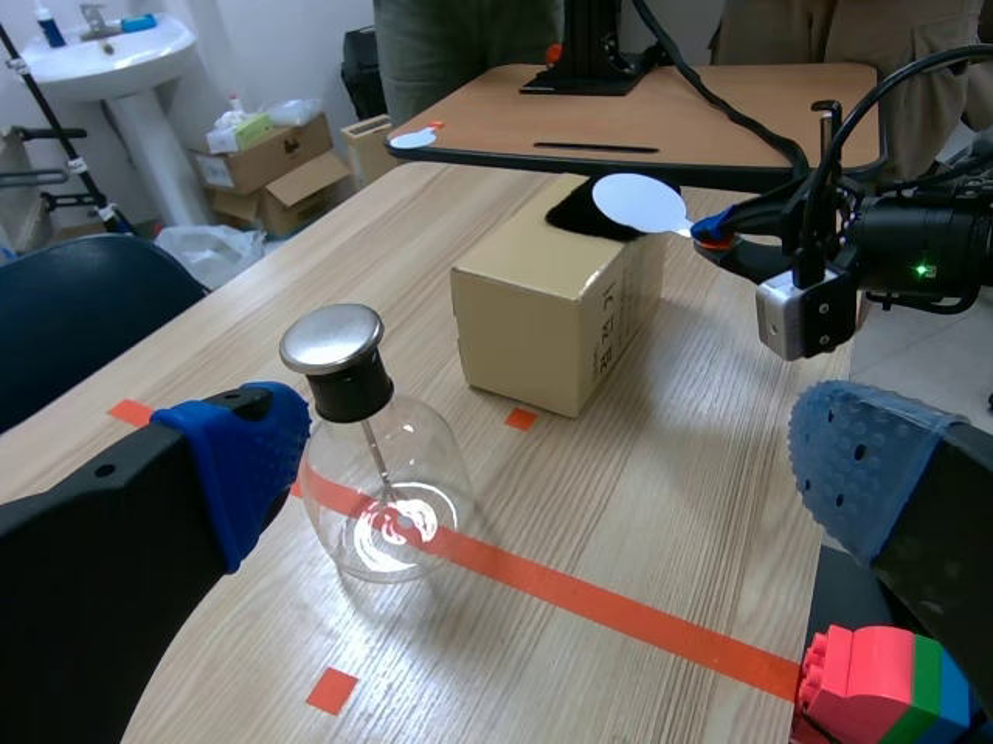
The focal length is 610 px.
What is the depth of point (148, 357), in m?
0.560
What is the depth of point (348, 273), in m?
0.640
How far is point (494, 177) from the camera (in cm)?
79.6
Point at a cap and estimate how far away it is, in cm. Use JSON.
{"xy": [332, 344], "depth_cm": 28.0}
